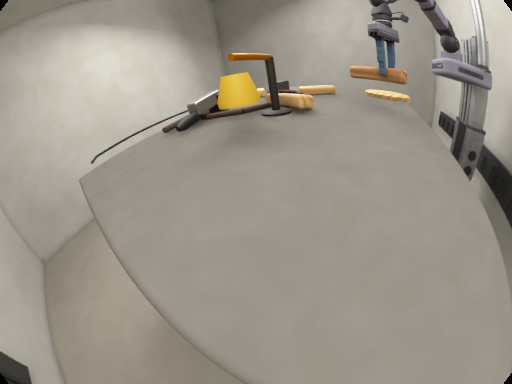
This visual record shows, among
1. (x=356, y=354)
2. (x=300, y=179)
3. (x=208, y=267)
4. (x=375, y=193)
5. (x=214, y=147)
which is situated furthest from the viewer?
(x=214, y=147)

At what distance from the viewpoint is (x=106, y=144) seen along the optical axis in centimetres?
169.0

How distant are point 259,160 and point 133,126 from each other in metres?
2.386

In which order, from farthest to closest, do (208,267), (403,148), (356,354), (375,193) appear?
(403,148) → (375,193) → (208,267) → (356,354)

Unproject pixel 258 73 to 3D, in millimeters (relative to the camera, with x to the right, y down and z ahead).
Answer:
(41, -1932, 2662)

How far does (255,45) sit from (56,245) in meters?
3.919

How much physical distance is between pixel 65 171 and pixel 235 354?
7.971 ft

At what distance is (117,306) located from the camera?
0.805m

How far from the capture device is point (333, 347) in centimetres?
7.9

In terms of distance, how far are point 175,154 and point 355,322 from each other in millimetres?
434

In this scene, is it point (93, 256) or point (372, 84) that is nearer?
point (93, 256)

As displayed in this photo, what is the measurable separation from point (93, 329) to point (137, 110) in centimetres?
234.3

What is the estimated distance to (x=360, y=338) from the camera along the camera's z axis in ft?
0.258

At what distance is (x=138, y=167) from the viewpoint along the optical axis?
0.387 m

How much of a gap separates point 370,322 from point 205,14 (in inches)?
152.39

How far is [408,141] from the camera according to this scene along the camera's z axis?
28.9 centimetres

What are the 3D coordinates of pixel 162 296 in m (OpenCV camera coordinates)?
(-0.076, 0.085, 0.124)

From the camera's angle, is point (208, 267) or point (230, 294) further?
point (208, 267)

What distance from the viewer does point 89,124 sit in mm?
1440

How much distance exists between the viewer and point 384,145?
284 mm

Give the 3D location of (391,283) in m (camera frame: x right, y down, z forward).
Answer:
(0.099, 0.067, 0.102)

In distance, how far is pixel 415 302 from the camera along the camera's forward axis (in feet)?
0.271
